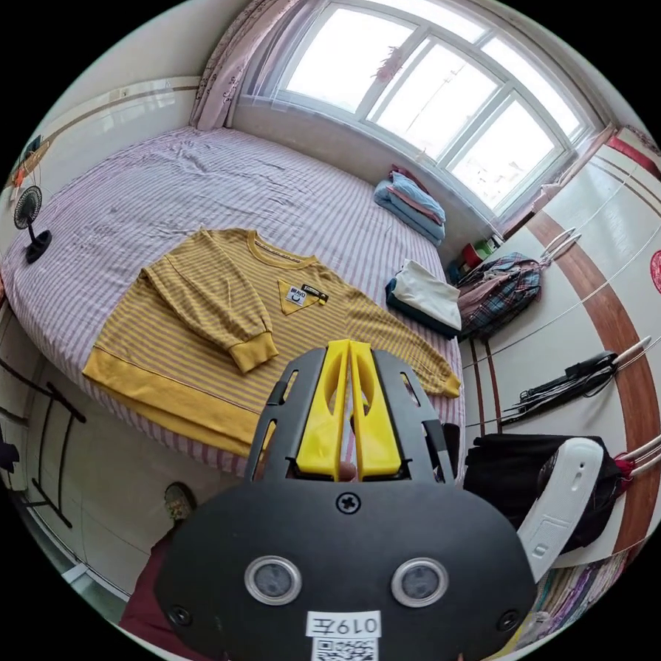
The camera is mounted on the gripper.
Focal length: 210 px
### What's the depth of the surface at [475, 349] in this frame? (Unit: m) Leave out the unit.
1.491

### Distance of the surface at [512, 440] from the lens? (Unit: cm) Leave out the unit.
76.3

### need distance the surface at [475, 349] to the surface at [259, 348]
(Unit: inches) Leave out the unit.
67.5

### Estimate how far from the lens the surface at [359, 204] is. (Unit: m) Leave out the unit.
1.266

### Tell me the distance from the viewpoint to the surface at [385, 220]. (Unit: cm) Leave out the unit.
128.3

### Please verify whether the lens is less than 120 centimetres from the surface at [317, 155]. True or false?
False.

